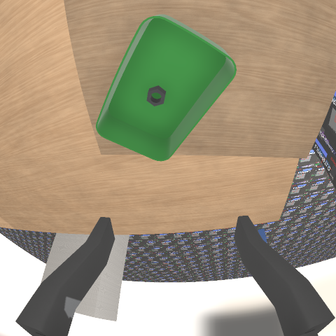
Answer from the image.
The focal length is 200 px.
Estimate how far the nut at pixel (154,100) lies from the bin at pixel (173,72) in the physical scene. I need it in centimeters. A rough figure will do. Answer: About 5 centimeters apart.
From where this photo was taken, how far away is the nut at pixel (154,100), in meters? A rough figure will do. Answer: Maybe 0.29 meters.
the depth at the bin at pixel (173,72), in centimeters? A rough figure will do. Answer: Somewhere near 27 centimeters.
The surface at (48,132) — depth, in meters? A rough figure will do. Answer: Its depth is about 0.36 meters.
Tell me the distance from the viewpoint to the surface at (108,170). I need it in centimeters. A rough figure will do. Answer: Around 43 centimeters.
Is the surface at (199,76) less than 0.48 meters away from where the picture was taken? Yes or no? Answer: Yes
